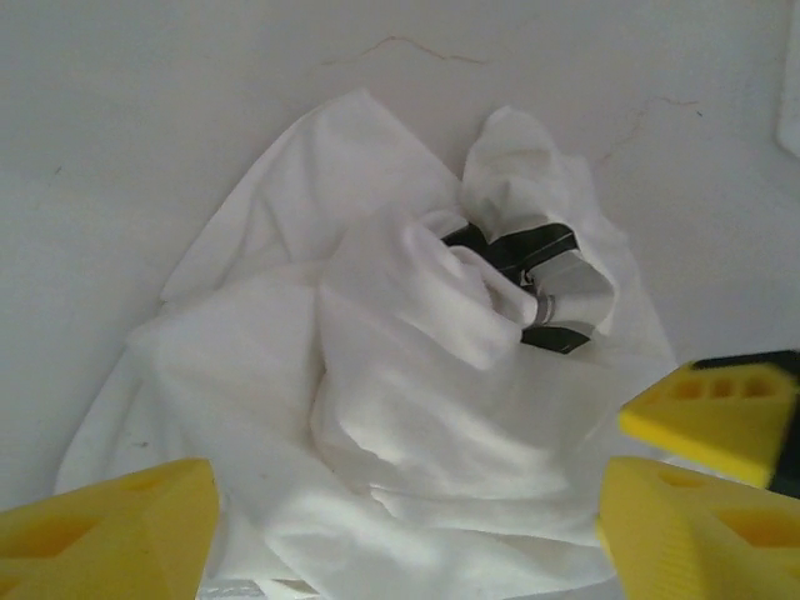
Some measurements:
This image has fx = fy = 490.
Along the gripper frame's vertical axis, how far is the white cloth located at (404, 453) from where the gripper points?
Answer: 7.3 centimeters down
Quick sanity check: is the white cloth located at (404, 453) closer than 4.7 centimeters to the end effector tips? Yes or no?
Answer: no
